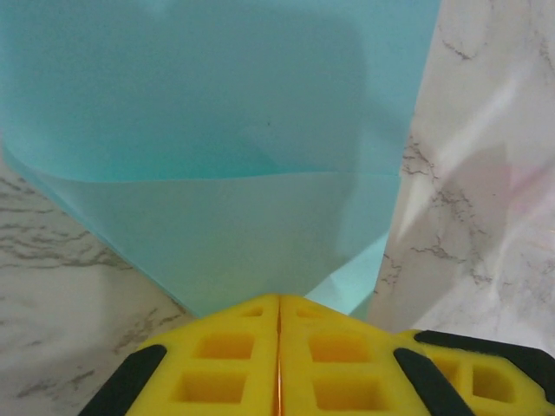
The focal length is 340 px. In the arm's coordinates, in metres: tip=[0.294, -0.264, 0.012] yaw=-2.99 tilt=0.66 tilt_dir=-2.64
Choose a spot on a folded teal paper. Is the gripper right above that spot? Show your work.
Folded teal paper: pixel (217, 130)
Spot straight below the gripper: (277, 309)
Offset right in the image ≈ -0.015 m
Offset up in the image ≈ 0.051 m
Image right, in the arm's axes = (cos(yaw), sin(yaw)) = (cos(-2.99), sin(-2.99)) = (-0.989, -0.151)
Image up, in the arm's axes = (-sin(yaw), cos(yaw)) = (0.151, -0.989)
Move = offset right · image right + offset up · image up = -0.015 · (-0.989, -0.151) + 0.051 · (0.151, -0.989) = (0.023, -0.048) m
Target = tip + move = (0.294, -0.264) + (0.023, -0.048) = (0.317, -0.312) m
Distance to move = √(0.023² + (-0.048)²) = 0.053 m
Lined up (within 0.02 m)? 0.053 ≥ 0.02, so no
